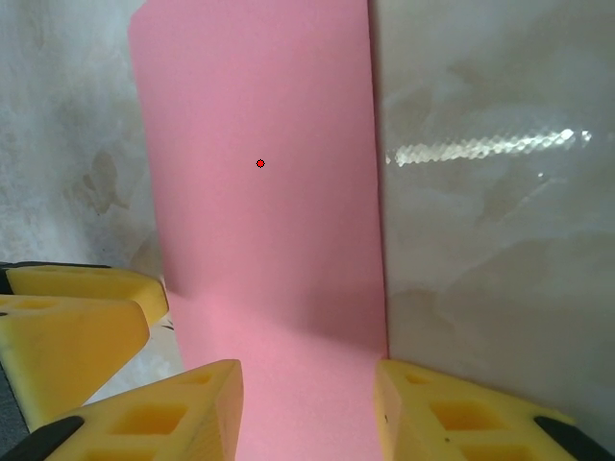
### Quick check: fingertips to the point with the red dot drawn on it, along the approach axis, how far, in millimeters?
32

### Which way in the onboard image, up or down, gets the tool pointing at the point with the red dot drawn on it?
up

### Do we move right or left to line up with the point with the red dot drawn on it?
left

